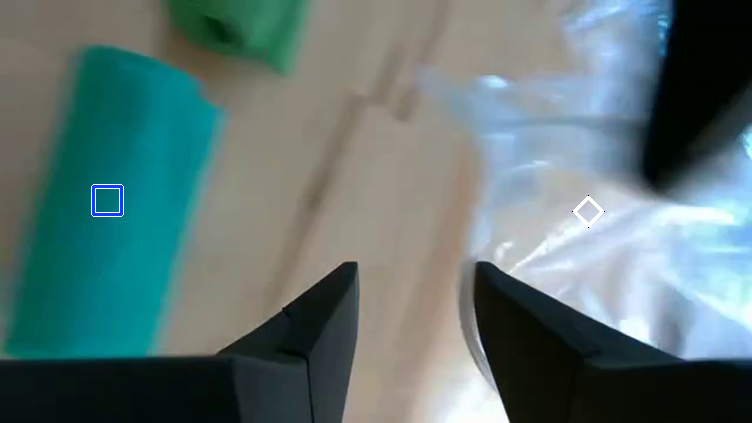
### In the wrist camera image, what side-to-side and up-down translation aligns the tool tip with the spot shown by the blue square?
Approximately 0.102 m to the left and 0.016 m up.

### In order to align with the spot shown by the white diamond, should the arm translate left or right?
Hmm, right.

